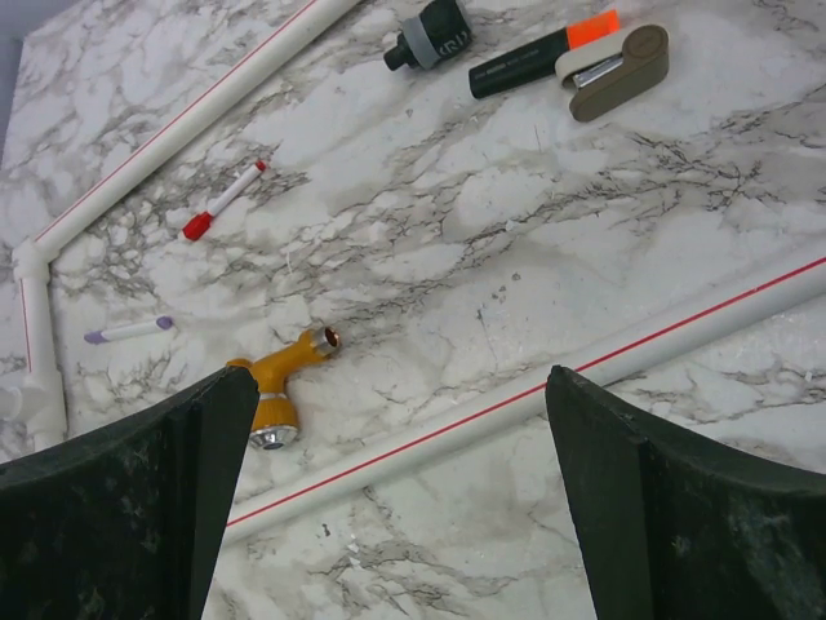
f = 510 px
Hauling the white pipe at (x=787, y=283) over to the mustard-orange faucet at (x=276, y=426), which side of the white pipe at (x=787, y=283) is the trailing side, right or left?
Right
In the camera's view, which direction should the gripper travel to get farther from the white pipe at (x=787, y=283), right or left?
Left
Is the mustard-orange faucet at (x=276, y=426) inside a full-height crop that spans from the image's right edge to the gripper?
No
